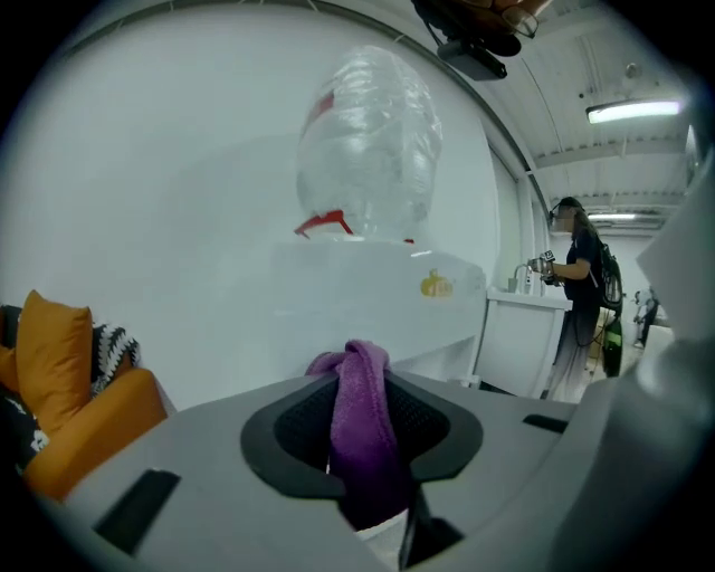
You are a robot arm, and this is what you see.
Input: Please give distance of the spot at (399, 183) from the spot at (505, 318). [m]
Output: 1.106
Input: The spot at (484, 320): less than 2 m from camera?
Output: yes
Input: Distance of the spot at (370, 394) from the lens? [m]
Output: 0.087
